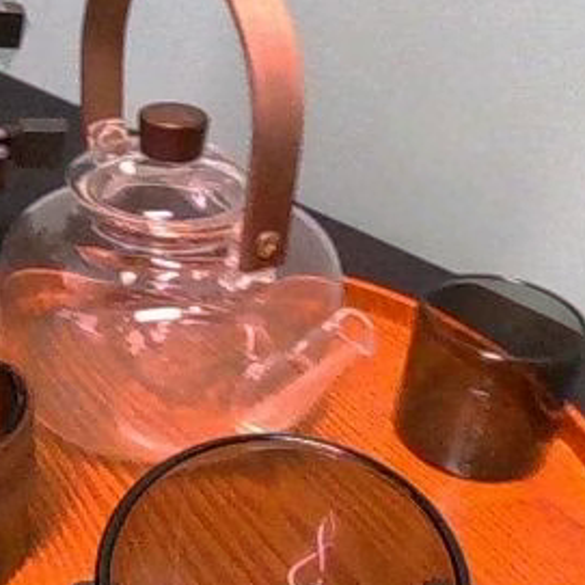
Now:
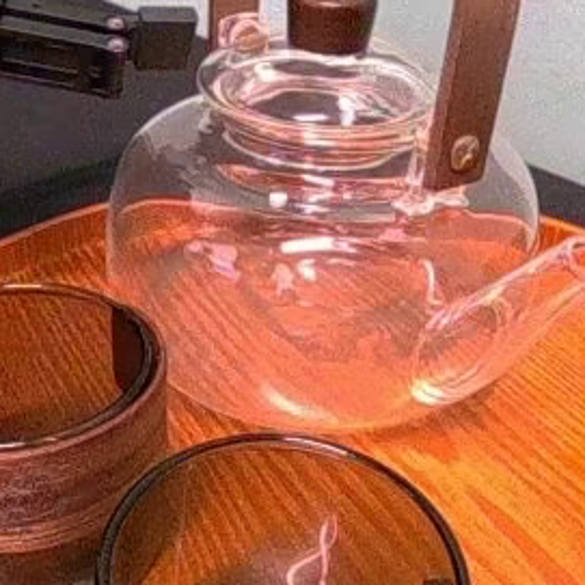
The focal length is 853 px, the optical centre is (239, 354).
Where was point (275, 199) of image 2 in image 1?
[126, 278]
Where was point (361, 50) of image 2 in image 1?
[197, 157]
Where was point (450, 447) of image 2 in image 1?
[272, 475]
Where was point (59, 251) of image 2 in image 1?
out of view
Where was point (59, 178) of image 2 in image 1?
out of view
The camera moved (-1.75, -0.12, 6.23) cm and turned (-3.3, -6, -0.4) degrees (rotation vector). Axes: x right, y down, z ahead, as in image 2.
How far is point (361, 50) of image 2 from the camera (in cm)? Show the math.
In image 1: (197, 157)
Lens distortion: small
Corrected for the turn = (197, 157) rotated by (3.3, 6, 0.4) degrees = (288, 104)
Shift in x = 288 - 361 = -73 px
Pixels from centre = 288 - 239 = 49 px
Depth = (focal length · move right - pixels from centre · move ahead) / shift = (853 · (-1.75) - 49 · 6.23) / (-73) = (-1492.75 - 305.27) / (-73) = -1798.02 / (-73) = 24.6 cm
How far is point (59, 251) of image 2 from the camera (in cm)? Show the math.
In image 1: out of view, so can't triangulate
Estimated depth ≈ 35.4 cm
